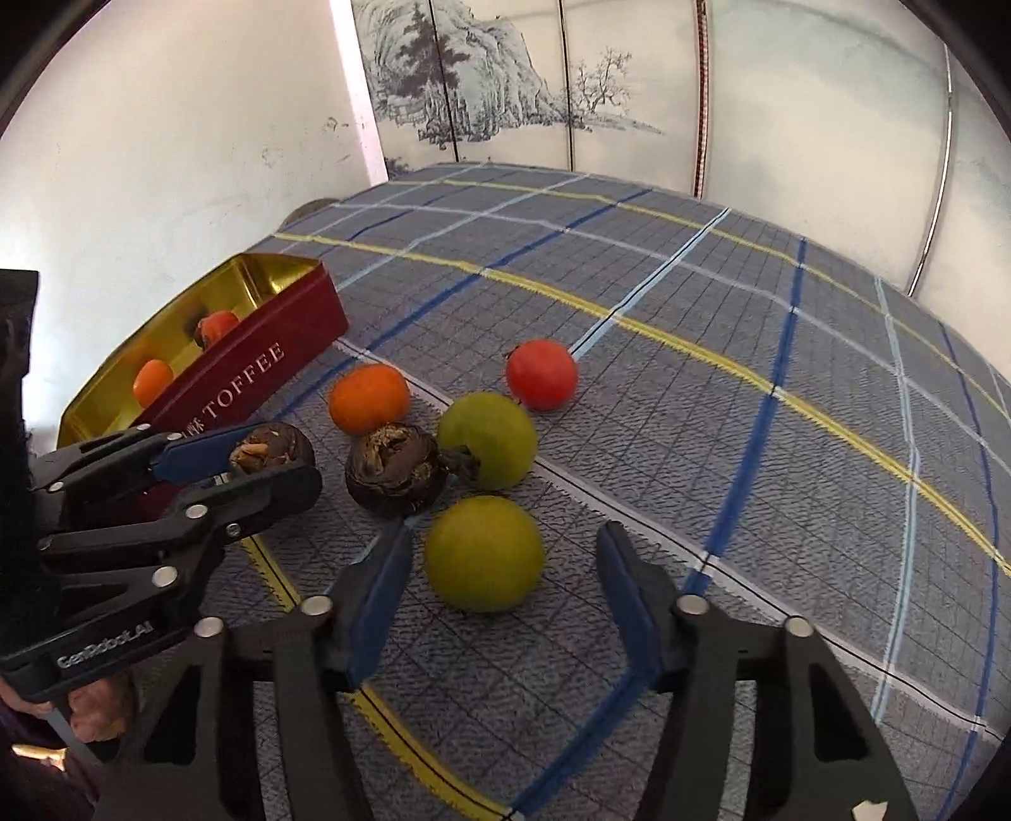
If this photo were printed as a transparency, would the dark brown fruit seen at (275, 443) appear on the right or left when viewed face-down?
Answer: right
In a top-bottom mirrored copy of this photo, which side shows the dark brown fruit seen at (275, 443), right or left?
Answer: left
